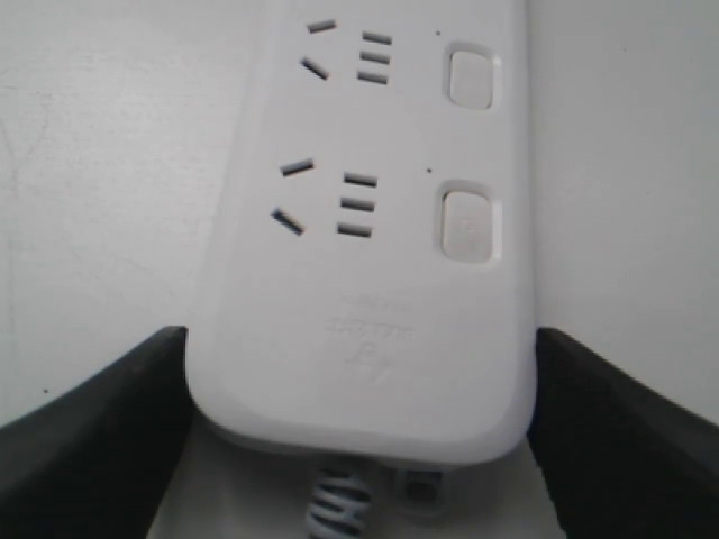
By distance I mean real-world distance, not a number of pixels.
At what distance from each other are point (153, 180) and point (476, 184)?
8.0cm

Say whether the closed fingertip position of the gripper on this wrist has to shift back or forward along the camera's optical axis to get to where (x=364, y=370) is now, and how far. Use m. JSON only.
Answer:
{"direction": "back", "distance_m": 0.026}

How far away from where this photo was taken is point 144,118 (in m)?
0.15

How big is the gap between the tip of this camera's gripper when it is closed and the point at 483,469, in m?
0.03

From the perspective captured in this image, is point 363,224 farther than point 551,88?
No

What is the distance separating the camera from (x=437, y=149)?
116 mm

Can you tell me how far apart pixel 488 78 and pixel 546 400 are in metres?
0.07

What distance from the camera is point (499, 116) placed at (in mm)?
124

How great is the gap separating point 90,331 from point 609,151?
0.482 feet

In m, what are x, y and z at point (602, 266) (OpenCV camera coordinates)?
(0.065, 0.006, 0.149)

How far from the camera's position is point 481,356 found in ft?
0.32

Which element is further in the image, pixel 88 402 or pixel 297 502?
pixel 297 502

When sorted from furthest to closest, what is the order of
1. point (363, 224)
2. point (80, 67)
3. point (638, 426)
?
1. point (80, 67)
2. point (363, 224)
3. point (638, 426)

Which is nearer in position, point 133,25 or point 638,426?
point 638,426

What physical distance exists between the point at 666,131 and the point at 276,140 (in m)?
0.13

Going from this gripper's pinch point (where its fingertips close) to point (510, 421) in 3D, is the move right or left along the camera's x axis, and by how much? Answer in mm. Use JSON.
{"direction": "right", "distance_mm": 25}

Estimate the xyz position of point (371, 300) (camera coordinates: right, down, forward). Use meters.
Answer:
(0.002, 0.010, 0.098)

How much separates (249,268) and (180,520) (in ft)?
0.18

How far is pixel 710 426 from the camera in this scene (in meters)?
0.08

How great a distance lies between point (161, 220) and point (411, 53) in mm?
72

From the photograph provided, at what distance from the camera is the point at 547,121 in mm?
165

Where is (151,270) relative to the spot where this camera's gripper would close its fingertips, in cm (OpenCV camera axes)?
(-5.0, -2.6, 1.1)

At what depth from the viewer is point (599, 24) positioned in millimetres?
185

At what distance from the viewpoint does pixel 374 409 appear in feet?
0.30

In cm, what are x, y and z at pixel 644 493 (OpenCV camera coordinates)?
(4.0, 3.5, 7.8)

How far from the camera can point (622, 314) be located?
14.4 centimetres

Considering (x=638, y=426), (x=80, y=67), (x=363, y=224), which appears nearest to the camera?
(x=638, y=426)
